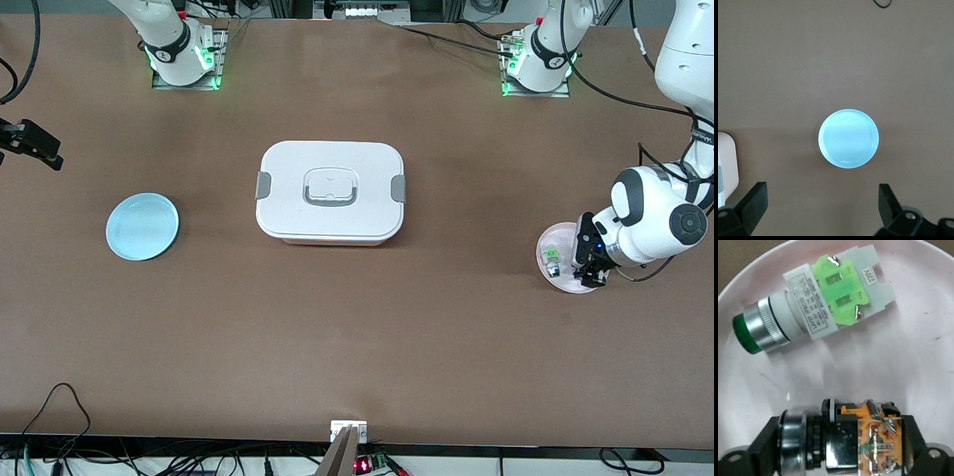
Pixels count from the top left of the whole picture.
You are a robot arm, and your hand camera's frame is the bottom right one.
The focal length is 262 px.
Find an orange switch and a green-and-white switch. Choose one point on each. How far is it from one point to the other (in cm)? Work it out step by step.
Orange switch: at (857, 439), depth ≈ 12.8 cm
Green-and-white switch: at (814, 305), depth ≈ 12.8 cm
Gap in the image plane ≈ 7.0 cm
Depth gap = 12.8 − 12.8 = 0.0 cm
Distance = √(gap in the image plane² + depth gap²) = √(7.0² + 0.0²) = 7.0 cm
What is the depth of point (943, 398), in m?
0.162
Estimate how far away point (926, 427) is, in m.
0.162
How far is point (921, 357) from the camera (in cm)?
16.1
